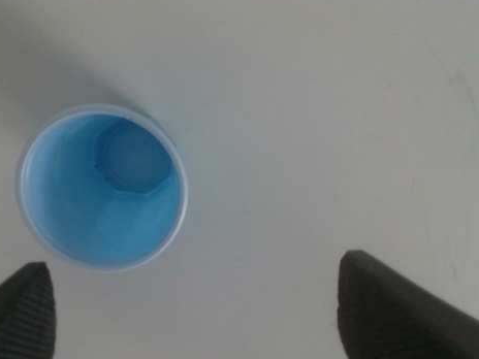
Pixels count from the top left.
Prompt: With 31 centimeters more along my pointing direction, would I still be short of the cup at <103, 178>? Reply YES or NO.
Response: NO.

Prompt: so is the cup at <103, 178> left of the tool tip or what
Reply YES or NO.
Response: YES.

